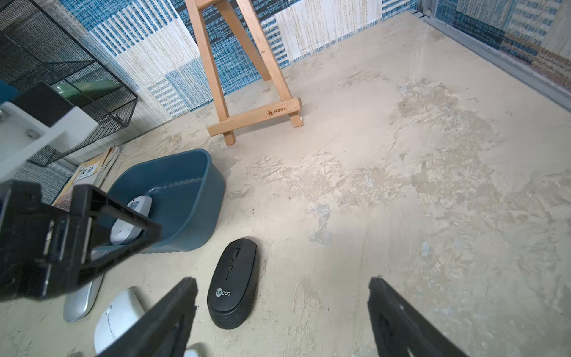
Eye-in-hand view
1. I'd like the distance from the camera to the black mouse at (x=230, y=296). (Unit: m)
0.236
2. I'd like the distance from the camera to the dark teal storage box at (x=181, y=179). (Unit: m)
0.425
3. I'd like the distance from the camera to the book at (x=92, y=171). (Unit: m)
0.617
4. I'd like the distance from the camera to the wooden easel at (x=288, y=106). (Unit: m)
0.354
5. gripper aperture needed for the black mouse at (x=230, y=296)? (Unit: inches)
2.3
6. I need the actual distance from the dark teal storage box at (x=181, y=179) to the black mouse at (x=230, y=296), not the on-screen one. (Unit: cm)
27.4
